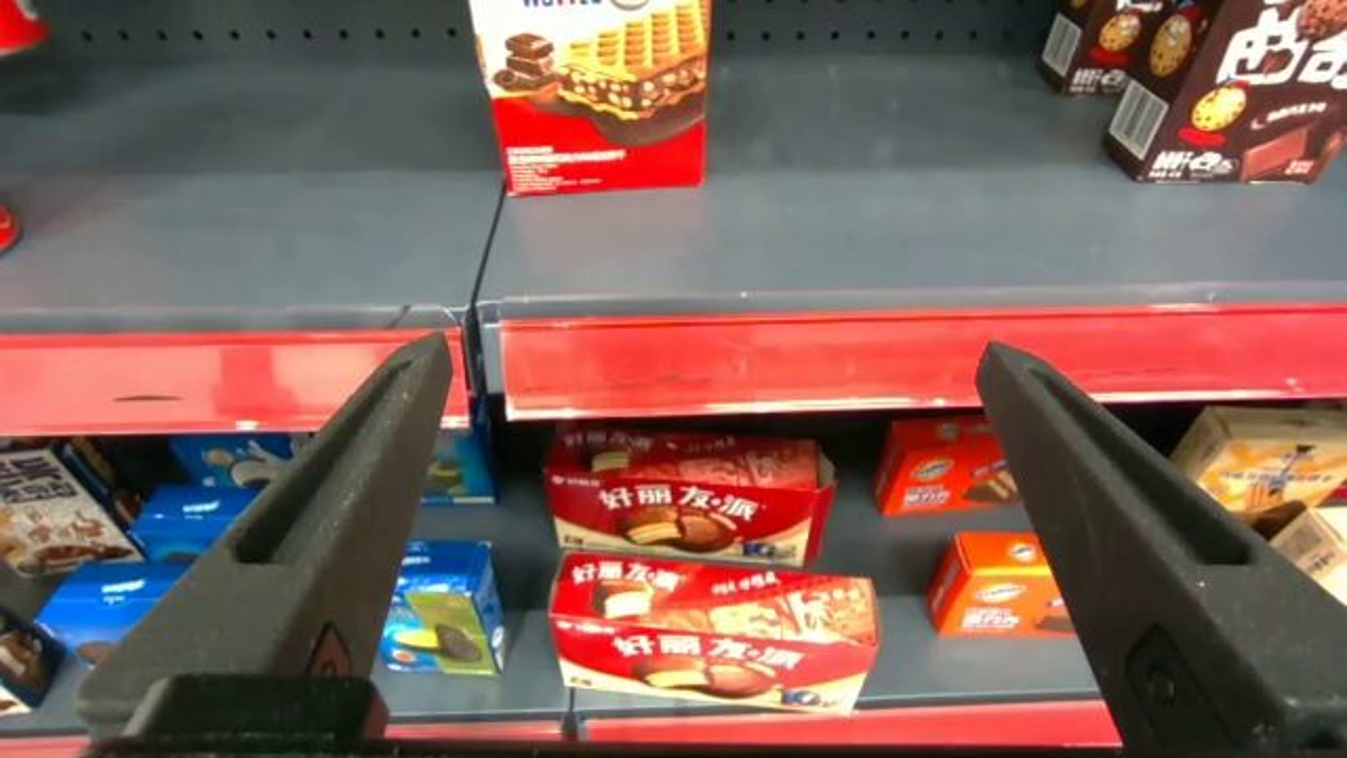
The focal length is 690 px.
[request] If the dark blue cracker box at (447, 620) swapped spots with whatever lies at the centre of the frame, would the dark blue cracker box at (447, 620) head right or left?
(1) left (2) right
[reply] 2
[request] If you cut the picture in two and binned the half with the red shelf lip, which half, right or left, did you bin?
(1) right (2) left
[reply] 2
